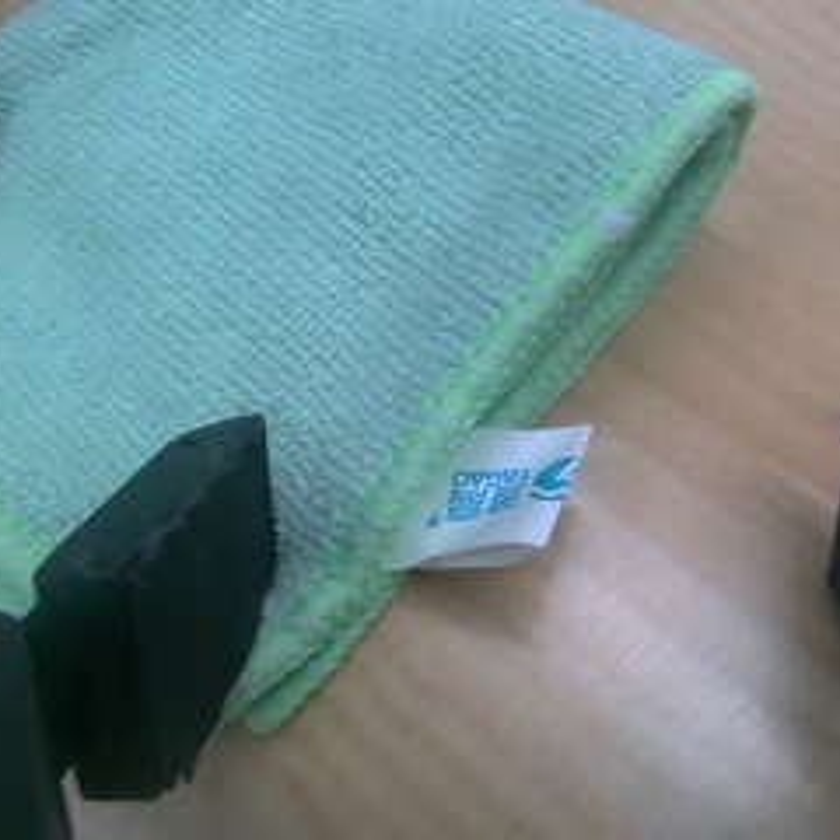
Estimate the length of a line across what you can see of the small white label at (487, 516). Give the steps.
Actual size ≈ 1.7 cm
Opposite edges: (482, 432), (490, 565)
Size in the image = √((490 - 482)² + (565 - 432)²) = 133 px
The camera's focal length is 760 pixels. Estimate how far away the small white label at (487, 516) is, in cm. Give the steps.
Distance from the camera = focal length × actual size / size in the image = 760 × 1.7 / 133 = 9.7 cm
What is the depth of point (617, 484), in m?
0.111
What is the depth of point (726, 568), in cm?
10.4
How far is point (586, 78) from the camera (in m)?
0.098
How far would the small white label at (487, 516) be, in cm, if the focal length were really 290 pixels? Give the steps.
Distance from the camera = focal length × actual size / size in the image = 290 × 1.7 / 133 = 3.7 cm
